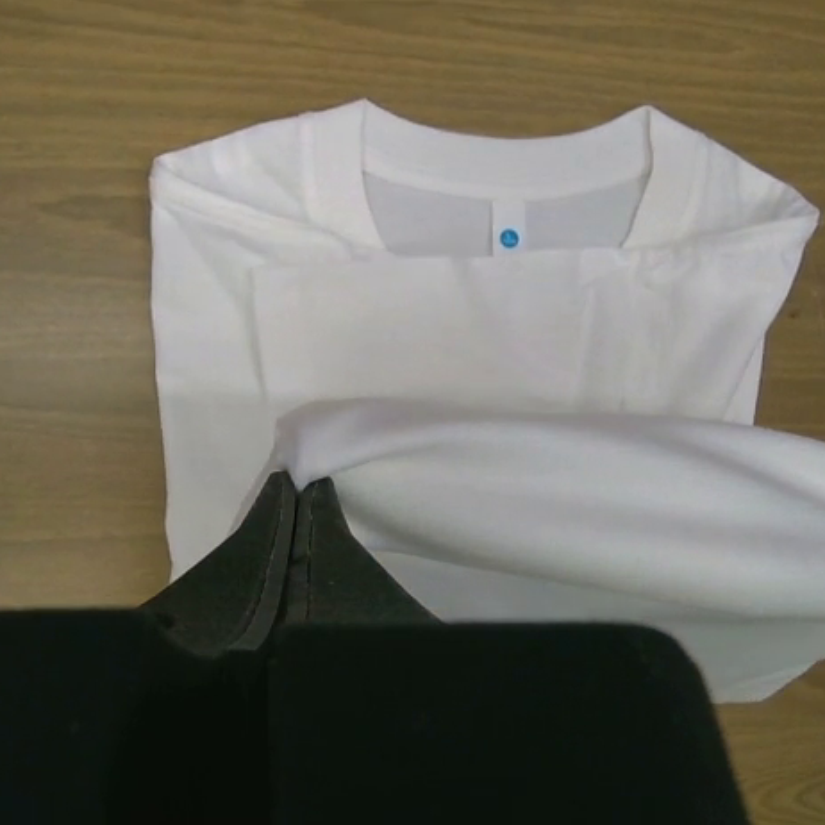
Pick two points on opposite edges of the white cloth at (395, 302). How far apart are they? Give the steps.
Real size ≈ 31.7 cm
Endpoints: (157, 366), (799, 195)
Size in pixels = √((799 - 157)² + (366 - 195)²) = 664 px
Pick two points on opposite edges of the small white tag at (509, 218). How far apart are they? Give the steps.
Real size ≈ 2.3 cm
Endpoints: (509, 200), (509, 252)
Size in pixels = 252 - 200 = 52 px
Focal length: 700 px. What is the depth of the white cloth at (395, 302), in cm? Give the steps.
Distance from the camera = focal length · real size / size in pixels = 700 · 31.7 / 664 = 33.4 cm
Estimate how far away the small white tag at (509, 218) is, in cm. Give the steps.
Distance from the camera = focal length · real size / size in pixels = 700 · 2.3 / 52 = 31.0 cm
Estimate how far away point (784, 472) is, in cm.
19.1
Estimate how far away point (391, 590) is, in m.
0.086
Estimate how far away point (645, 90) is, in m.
0.324
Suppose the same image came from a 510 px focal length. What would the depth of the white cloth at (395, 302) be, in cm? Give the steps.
Distance from the camera = focal length · real size / size in pixels = 510 · 31.7 / 664 = 24.3 cm
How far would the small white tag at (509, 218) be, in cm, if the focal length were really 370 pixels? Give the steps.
Distance from the camera = focal length · real size / size in pixels = 370 · 2.3 / 52 = 16.4 cm
